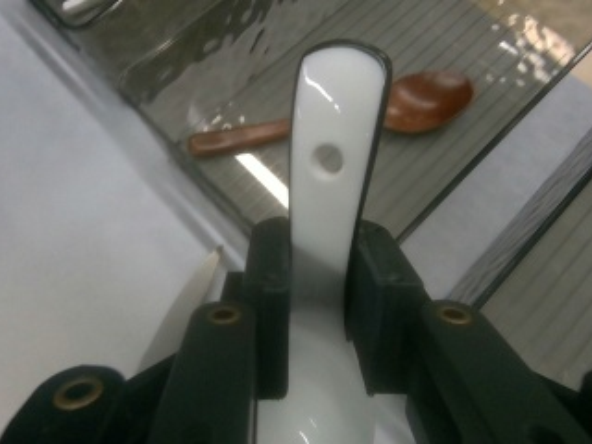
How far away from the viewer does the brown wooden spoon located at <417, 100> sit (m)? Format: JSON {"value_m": 0.250}
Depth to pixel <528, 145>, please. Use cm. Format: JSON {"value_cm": 26.5}
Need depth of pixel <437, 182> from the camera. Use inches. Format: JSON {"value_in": 10.1}
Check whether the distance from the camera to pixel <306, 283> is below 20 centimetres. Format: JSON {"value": true}
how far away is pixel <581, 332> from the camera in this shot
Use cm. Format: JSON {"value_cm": 23.1}
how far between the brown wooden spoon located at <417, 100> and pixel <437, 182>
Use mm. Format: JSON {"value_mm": 52}
